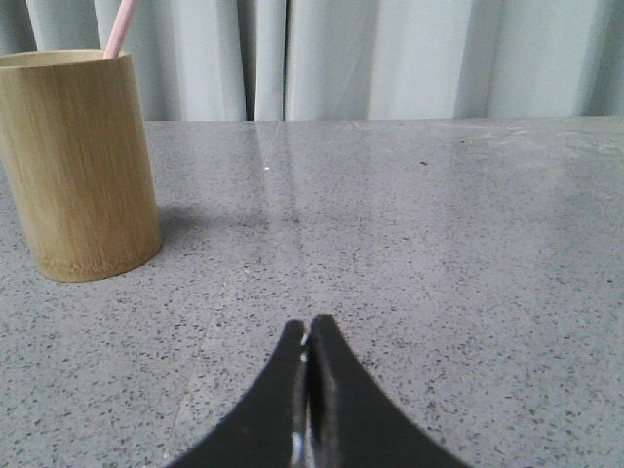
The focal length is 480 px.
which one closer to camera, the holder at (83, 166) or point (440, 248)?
holder at (83, 166)
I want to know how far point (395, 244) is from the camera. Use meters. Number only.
0.338
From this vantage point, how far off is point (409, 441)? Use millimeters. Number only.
66
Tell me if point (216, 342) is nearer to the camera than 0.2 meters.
No
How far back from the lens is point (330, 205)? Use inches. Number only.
15.9
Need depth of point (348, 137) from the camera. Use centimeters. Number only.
58.4
